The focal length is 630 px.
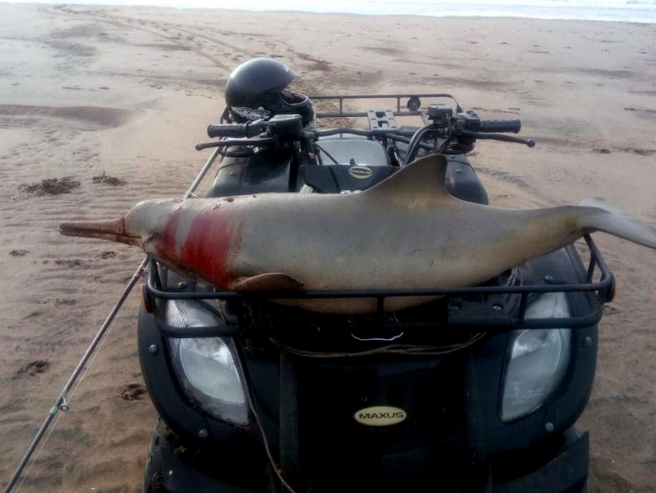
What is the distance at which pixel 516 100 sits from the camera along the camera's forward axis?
11991 mm

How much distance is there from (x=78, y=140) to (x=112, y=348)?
5573mm

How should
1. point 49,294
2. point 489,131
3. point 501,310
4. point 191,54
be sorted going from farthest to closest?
point 191,54 → point 49,294 → point 489,131 → point 501,310

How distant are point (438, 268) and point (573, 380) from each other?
33.0 inches

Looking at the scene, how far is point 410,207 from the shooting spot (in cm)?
203

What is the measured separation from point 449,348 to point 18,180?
684 centimetres

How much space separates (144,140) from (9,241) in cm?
356

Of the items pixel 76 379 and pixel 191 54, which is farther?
pixel 191 54

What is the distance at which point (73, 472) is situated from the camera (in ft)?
10.9

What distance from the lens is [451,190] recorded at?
3.17 metres

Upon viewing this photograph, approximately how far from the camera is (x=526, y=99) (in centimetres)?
1208

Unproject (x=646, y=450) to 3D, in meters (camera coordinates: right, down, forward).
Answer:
(1.77, 1.14, 3.52)

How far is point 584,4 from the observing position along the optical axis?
32.6 metres

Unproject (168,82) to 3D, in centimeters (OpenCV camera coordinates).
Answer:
(-320, -328, 1266)

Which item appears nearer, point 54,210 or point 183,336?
point 183,336

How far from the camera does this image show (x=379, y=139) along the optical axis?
436cm

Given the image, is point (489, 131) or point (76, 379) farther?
point (76, 379)

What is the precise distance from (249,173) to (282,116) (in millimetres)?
347

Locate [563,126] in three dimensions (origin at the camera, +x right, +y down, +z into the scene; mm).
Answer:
(3849, -1959, 10328)

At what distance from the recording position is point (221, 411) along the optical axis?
2.30 metres

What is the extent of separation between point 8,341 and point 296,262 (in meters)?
3.36

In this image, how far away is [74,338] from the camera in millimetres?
4469

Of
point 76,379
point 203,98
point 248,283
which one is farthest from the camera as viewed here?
point 203,98
